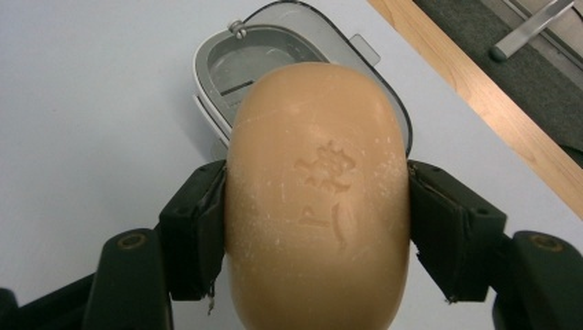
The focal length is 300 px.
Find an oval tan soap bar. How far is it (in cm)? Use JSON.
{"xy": [316, 209], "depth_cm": 7.6}
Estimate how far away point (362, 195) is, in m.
0.08
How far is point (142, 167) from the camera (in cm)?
18.8
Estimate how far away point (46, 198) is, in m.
0.17
